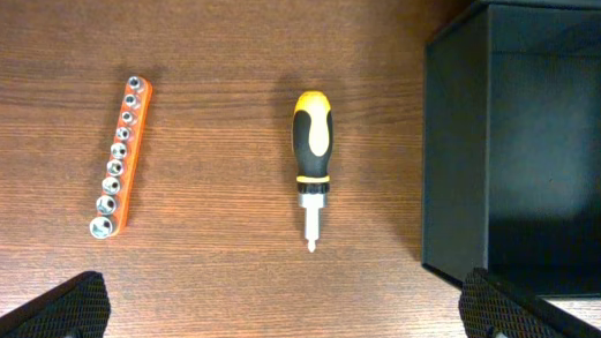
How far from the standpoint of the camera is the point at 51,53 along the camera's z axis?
27.9 cm

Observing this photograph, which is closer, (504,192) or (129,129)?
(129,129)

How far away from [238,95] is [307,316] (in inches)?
7.16

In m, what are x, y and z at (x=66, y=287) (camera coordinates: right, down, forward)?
(-0.051, 0.026, 0.080)

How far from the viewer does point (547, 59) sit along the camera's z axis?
0.315 meters

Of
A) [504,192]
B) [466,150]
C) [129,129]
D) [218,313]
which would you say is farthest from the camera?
[504,192]

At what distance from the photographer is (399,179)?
0.304 metres

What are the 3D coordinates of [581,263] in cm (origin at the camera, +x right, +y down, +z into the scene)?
(23.2, 7.8, 31.6)

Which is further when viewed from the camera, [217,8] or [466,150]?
[217,8]

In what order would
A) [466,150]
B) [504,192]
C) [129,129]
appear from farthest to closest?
[504,192] > [129,129] > [466,150]

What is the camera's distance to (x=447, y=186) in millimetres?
268

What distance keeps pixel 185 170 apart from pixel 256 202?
61 millimetres

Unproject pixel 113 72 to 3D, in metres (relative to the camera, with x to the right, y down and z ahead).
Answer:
(-0.146, -0.076, 0.283)

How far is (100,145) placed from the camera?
282 mm

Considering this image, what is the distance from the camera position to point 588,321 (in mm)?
322

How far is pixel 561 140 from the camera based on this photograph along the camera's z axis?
31.6cm

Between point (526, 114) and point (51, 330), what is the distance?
0.346 m

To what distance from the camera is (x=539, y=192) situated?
0.314m

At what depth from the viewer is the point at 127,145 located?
0.888 feet

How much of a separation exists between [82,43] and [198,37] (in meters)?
0.090

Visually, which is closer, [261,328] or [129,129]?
[129,129]

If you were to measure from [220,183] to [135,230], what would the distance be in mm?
74

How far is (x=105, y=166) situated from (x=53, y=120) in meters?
0.054
